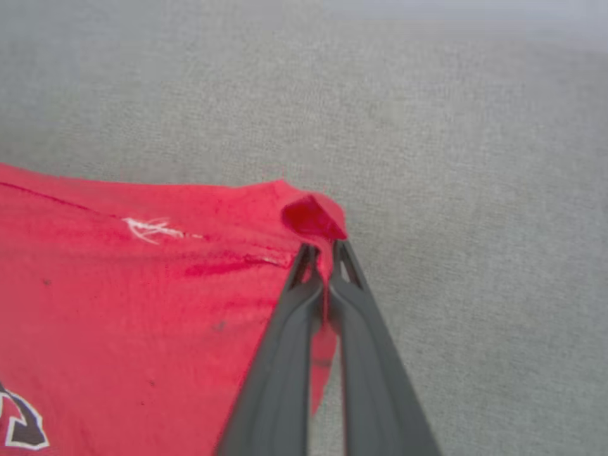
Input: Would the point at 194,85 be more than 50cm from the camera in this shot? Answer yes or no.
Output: No.
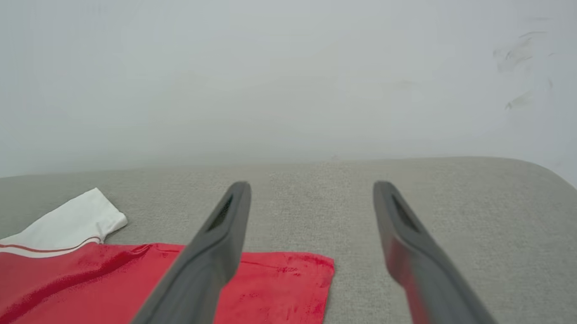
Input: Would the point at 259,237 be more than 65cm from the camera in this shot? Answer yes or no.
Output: No.
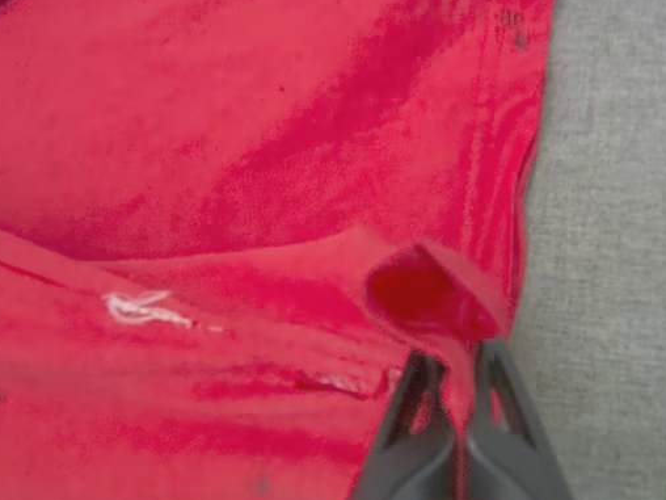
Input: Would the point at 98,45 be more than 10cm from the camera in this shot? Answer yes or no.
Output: Yes.
